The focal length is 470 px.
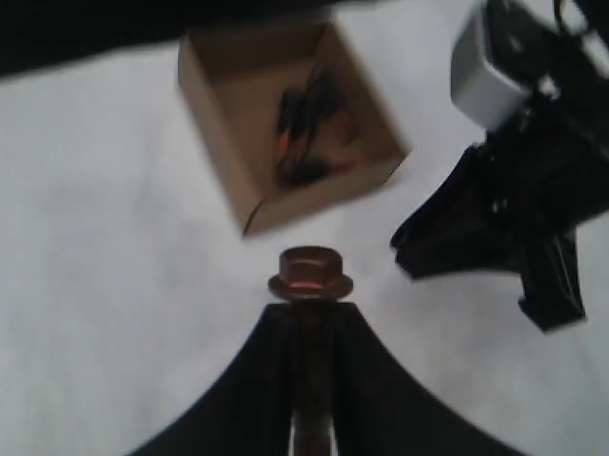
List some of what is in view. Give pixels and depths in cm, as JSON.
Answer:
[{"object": "cardboard box", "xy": [239, 181], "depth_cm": 37.6}, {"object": "copper bolt", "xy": [311, 275], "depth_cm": 10.5}]

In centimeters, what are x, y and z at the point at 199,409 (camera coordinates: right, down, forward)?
(-1.6, 3.1, 7.3)

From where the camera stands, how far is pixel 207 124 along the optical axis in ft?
1.336

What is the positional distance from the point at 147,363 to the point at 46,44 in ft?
1.056

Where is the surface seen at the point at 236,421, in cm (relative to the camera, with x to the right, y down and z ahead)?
(-1.0, 3.1, 6.9)

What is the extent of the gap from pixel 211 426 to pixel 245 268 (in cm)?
31.2

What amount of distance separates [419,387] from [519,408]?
0.357 meters

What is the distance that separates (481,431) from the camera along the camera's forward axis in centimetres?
6.6

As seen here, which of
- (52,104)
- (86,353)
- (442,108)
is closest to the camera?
(86,353)

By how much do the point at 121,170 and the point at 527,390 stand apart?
1.243 feet

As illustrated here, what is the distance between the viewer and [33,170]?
37.4 cm

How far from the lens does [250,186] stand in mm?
358

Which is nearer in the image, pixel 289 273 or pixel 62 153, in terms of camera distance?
pixel 289 273

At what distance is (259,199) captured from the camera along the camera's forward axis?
351 mm

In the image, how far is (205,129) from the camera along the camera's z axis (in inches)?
16.33

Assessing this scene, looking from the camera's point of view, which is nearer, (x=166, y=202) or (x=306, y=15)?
(x=166, y=202)

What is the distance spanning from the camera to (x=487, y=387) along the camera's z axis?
37.8 cm

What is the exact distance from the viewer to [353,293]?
1.276 ft
